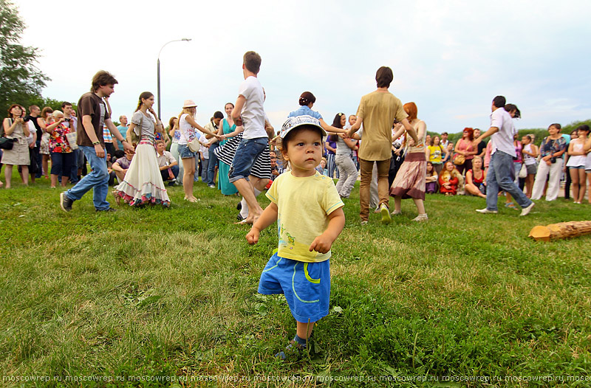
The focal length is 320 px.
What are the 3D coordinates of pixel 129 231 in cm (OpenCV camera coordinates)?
(-227, 52, 441)

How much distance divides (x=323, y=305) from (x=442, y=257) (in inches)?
92.8

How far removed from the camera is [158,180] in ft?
20.6

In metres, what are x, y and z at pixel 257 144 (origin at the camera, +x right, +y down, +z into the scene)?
(-0.60, -0.79, 5.13)

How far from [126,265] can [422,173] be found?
16.6 feet

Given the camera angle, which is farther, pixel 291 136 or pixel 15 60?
pixel 15 60

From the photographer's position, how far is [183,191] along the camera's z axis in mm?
9148

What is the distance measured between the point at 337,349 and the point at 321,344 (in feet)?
0.37

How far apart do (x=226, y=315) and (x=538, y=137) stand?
102ft

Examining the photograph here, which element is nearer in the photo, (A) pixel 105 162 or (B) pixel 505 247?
(B) pixel 505 247

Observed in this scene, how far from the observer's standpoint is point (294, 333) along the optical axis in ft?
7.45

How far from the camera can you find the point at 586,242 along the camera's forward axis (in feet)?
15.1

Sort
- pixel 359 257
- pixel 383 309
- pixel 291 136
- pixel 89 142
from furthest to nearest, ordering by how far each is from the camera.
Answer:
pixel 89 142
pixel 359 257
pixel 383 309
pixel 291 136

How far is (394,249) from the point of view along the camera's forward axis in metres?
3.97

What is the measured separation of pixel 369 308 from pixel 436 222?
3944mm

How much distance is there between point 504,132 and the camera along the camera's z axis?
22.2ft

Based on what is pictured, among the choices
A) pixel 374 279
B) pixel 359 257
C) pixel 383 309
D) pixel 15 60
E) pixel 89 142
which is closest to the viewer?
pixel 383 309

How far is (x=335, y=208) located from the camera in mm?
1953

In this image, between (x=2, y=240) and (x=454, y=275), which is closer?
(x=454, y=275)

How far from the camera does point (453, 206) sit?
816cm

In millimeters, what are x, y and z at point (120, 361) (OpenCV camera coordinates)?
(-1032, 993, 1909)

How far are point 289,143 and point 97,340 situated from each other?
1.83 meters

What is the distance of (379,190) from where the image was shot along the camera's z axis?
19.0ft
